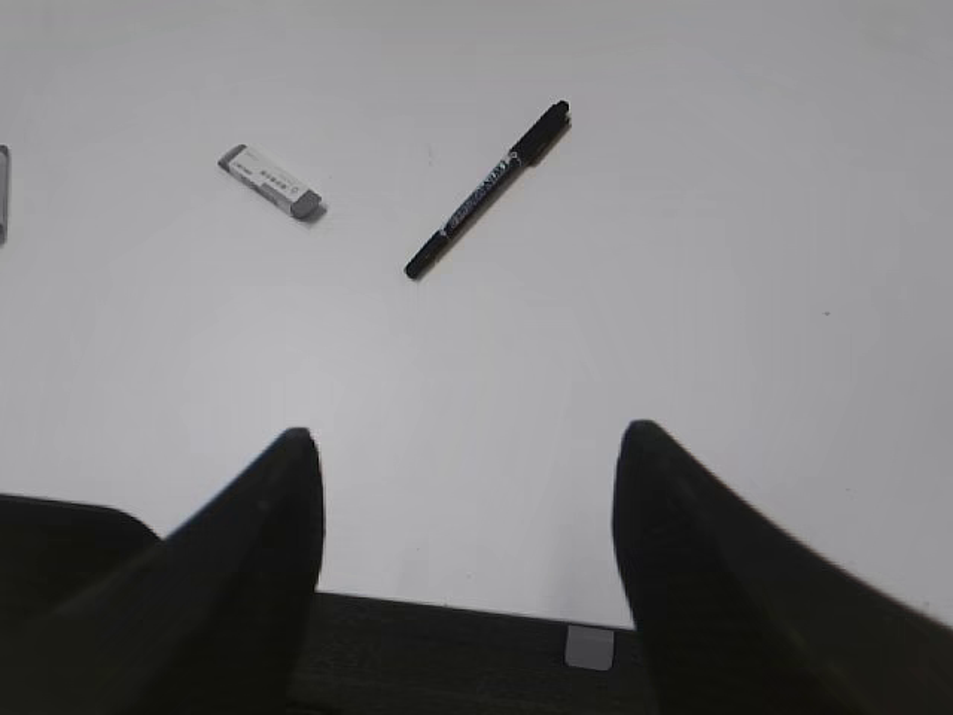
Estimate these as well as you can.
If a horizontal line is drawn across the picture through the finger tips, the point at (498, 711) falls below it.
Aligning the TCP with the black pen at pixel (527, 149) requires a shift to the right.
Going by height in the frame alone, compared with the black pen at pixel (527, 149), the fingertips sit lower.
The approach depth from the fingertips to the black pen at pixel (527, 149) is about 299 mm.
